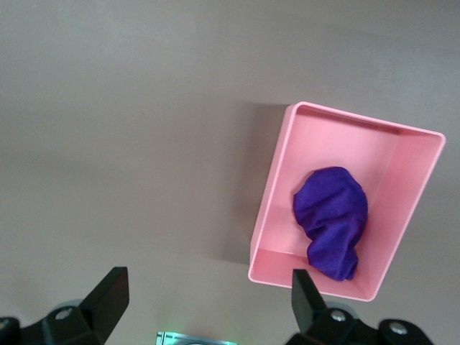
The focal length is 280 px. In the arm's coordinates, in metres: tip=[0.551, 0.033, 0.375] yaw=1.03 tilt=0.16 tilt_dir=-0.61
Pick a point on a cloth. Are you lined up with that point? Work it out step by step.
Cloth: pixel (331, 201)
Where the gripper would land: (225, 151)
Offset right in the image ≈ 0.203 m
Offset up in the image ≈ -0.097 m
Image right, in the arm's axes = (cos(yaw), sin(yaw)) = (cos(1.03), sin(1.03)) = (0.515, 0.857)
Image up, in the arm's axes = (-sin(yaw), cos(yaw)) = (-0.857, 0.515)
Move = offset right · image right + offset up · image up = 0.203 · (0.515, 0.857) + (-0.097) · (-0.857, 0.515) = (0.188, 0.124) m
New position = tip + move = (0.551, 0.033) + (0.188, 0.124) = (0.739, 0.157) m
Length of the move = √(0.188² + 0.124²) = 0.225 m
Lined up (within 0.02 m)? 0.225 ≥ 0.02, so no
